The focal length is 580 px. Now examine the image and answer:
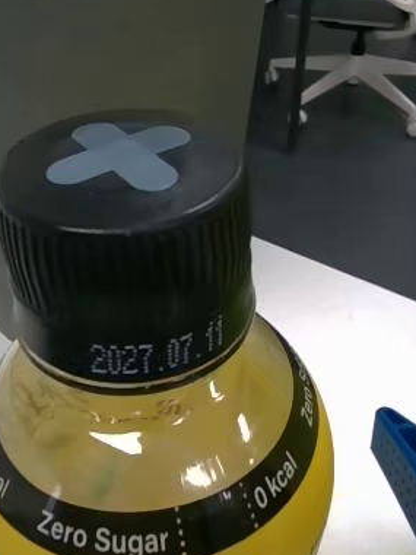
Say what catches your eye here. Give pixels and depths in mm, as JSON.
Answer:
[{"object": "bottle", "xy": [151, 450], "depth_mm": 75}, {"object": "gray bin", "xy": [69, 13], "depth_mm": 180}]

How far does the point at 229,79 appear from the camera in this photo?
9.50 inches

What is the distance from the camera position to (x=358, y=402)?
0.30 meters

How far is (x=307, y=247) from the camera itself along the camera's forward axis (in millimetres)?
1590

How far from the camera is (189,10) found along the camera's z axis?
198 mm

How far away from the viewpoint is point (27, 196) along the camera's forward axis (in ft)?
0.20

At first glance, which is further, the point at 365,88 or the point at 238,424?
the point at 365,88

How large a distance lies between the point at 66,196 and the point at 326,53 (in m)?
2.60

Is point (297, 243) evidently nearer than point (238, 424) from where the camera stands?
No

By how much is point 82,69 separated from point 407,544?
0.737 feet

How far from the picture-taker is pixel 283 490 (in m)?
0.08

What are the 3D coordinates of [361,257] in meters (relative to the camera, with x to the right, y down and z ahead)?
(0.405, -0.053, 1.560)

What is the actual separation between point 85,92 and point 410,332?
0.23 metres

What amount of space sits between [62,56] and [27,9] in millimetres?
18

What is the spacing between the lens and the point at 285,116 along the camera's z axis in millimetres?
2210

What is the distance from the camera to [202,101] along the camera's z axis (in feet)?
0.76

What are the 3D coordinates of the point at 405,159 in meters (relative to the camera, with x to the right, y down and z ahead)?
(0.658, -0.395, 1.963)

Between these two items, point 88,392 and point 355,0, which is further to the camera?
point 355,0
